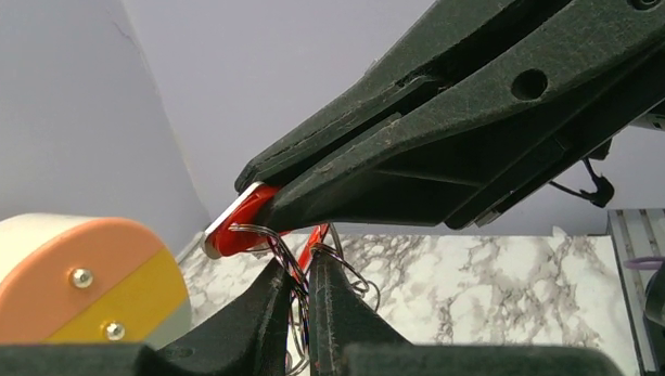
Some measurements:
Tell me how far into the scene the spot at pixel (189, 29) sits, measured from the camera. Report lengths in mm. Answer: That's 798 millimeters.
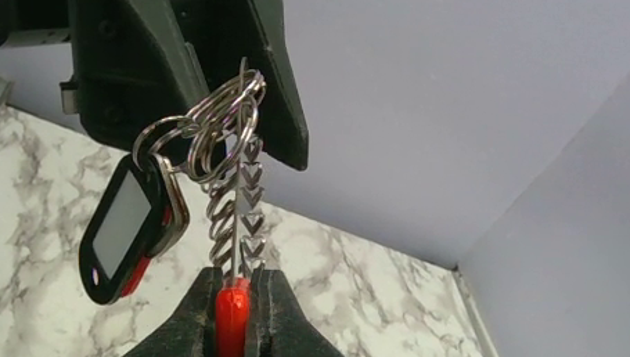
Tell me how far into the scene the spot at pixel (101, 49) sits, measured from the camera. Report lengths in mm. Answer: That's 199 millimeters.
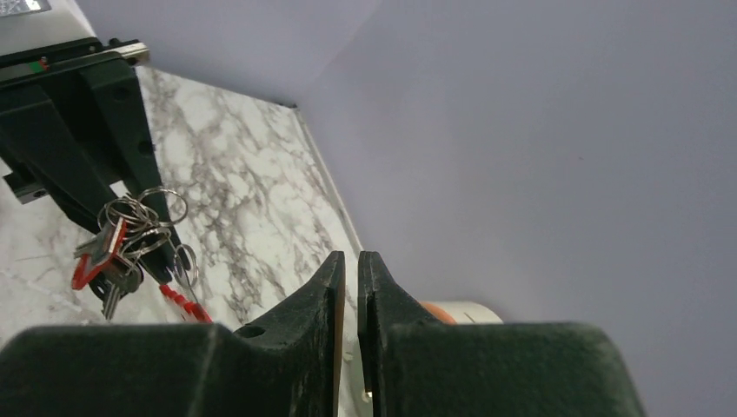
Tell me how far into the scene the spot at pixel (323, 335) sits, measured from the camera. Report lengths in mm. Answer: That's 79 millimeters.
